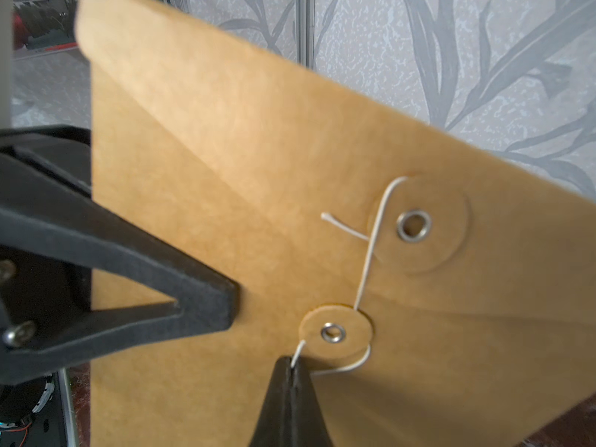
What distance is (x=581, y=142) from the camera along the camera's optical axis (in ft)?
1.22

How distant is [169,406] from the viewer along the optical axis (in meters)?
0.11

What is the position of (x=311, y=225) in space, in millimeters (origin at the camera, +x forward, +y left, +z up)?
(65, -3, -1)

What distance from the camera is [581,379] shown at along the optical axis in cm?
7.4

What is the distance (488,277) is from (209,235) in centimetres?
7.4

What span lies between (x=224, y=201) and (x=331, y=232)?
1.16 inches

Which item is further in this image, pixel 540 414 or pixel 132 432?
pixel 132 432

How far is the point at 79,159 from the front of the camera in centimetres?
8.1

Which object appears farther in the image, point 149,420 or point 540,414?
point 149,420

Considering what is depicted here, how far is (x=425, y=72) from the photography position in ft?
1.58

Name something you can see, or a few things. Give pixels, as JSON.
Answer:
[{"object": "white string", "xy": [365, 274]}]

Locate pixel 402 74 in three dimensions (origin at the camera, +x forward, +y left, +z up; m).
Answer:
(0.517, -0.210, 0.280)

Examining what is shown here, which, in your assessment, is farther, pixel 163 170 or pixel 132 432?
pixel 132 432

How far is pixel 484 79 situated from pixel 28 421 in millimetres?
832

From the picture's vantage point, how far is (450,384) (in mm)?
82

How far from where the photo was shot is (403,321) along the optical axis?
2.95 inches

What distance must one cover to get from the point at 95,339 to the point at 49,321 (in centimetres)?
1.9

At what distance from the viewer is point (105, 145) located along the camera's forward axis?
6.4 centimetres
